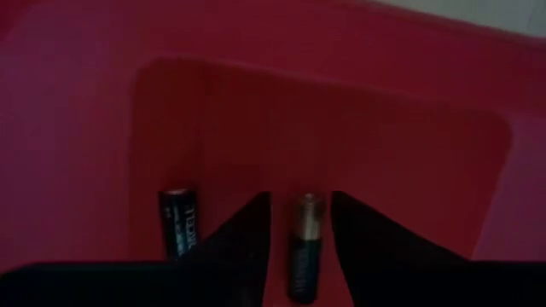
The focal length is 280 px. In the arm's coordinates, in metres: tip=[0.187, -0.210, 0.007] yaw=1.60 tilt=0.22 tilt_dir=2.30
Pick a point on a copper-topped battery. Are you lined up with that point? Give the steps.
Copper-topped battery: pixel (304, 243)
Going straight down, the gripper lands at: (293, 194)
Gap right in the picture ≈ 0.003 m
Gap up in the picture ≈ -0.019 m
Picture right, in the arm's axes = (cos(yaw), sin(yaw)) = (cos(1.60), sin(1.60)) = (-0.029, 1.000)
Picture up, in the arm's axes = (-sin(yaw), cos(yaw)) = (-1.000, -0.029)
Move = gap right × picture right + gap up × picture up = 0.003 × (-0.029, 1.000) + (-0.019) × (-1.000, -0.029) = (0.019, 0.004) m
New position = tip + move = (0.187, -0.210) + (0.019, 0.004) = (0.206, -0.206) m
Distance to move = √(0.019² + 0.004²) = 0.019 m
Lined up (within 0.02 m)? 0.019 < 0.02, so yes
